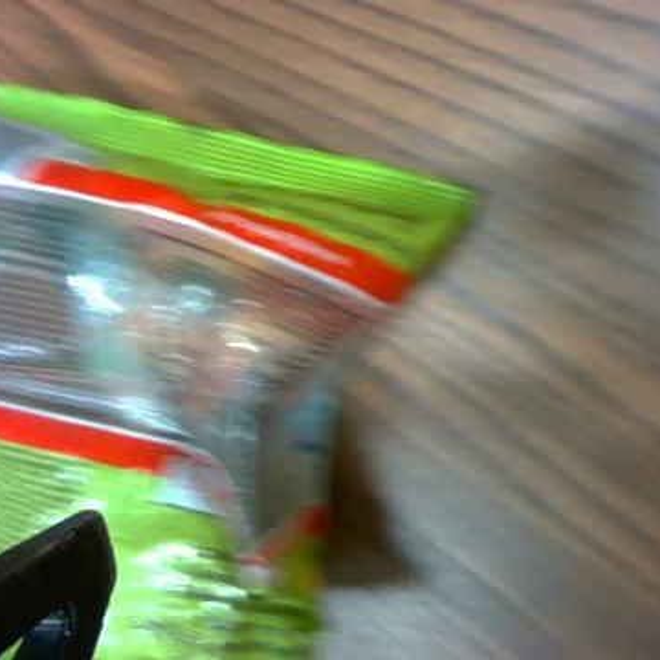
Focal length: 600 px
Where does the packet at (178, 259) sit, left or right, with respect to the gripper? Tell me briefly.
With respect to the fingers, the packet at (178, 259) is located on the left.
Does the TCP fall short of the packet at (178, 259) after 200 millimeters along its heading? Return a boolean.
false
